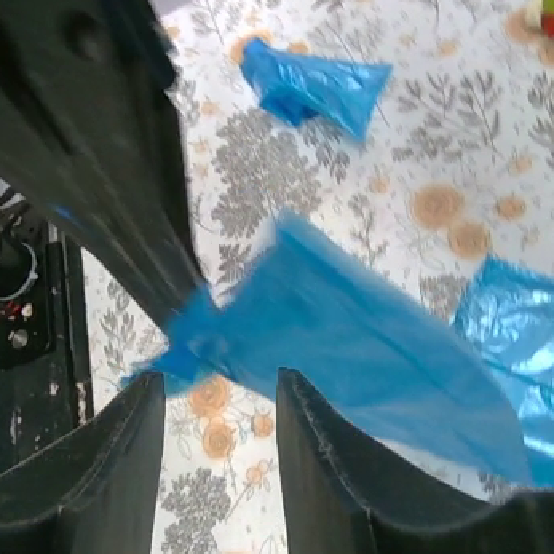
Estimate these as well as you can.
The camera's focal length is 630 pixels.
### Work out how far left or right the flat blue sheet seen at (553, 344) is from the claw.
right: 22.2 cm

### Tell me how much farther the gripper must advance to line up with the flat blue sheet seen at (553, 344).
about 16.9 cm

